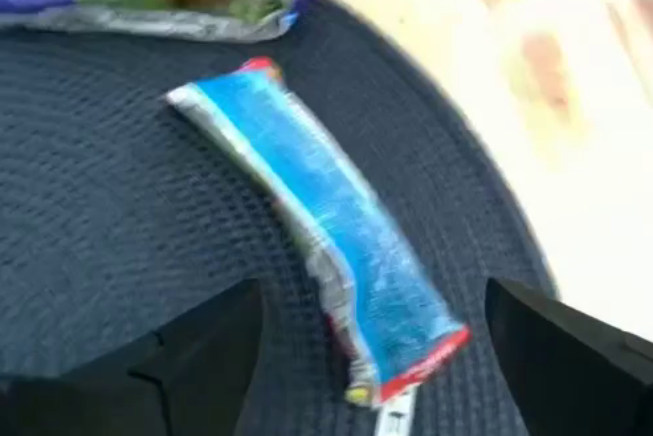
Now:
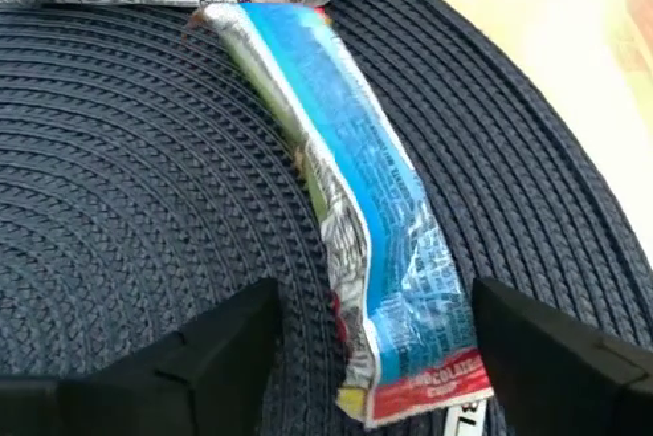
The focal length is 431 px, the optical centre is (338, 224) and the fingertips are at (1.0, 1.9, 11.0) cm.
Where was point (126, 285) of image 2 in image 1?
[107, 288]
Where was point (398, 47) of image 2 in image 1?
[343, 77]
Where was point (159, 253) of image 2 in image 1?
[136, 260]
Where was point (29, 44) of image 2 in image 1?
[5, 65]
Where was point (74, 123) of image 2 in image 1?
[52, 142]
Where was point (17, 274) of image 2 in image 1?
[6, 280]
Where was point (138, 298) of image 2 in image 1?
[120, 299]
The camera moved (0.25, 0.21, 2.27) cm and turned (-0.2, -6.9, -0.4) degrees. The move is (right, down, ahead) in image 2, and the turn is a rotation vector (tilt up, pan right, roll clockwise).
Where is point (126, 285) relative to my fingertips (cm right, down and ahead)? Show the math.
In image 1: (107, 288)
Lens distortion: small
Without the rotation = (107, 288) rotated by (0.2, 6.9, 0.4) degrees = (170, 282)
Parallax in x = 170 − 126 = 44 px
Pixels from centre = 170 − 338 = -168 px
Depth = (focal length × move right − pixels from centre × move ahead) ÷ parallax = (431 × 0.25 − (-168) × 2.27) ÷ 44 = (107.75 − (-381.36)) ÷ 44 = 489.11 ÷ 44 = 11.1 cm
Right of the camera = (x − centre x) × depth ÷ focal length = (126 − 338) × 11.1 ÷ 431 = -5.5 cm
Down from the camera = (y − centre y) × depth ÷ focal length = (285 − 224) × 11.1 ÷ 431 = 1.6 cm
Offset = (right, down, depth) − fingertips = (-5.5, 1.6, 11.1) − (1.0, 1.9, 11.0) = (-6.5, -0.3, 0.1) cm
Between the fingers? no
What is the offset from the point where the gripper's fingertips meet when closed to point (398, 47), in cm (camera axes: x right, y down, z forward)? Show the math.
In image 1: (343, 77)
Lens distortion: small
Without the rotation = (343, 77) rotated by (0.2, 6.9, 0.4) degrees = (396, 74)
Parallax in y = 74 − 47 = 27 px
Pixels from centre = 74 − 224 = -150 px
Depth = (focal length × move down − pixels from centre × move ahead) ÷ parallax = (431 × 0.21 − (-150) × 2.27) ÷ 27 = (90.51 − (-340.5)) ÷ 27 = 431.01 ÷ 27 = 16.0 cm
Right of the camera = (x − centre x) × depth ÷ focal length = (398 − 338) × 16.0 ÷ 431 = 2.2 cm
Down from the camera = (y − centre y) × depth ÷ focal length = (47 − 224) × 16.0 ÷ 431 = -6.6 cm
Offset = (right, down, depth) − fingertips = (2.2, -6.6, 16.0) − (1.0, 1.9, 11.0) = (1.2, -8.5, 5.0) cm
Between the fingers? no
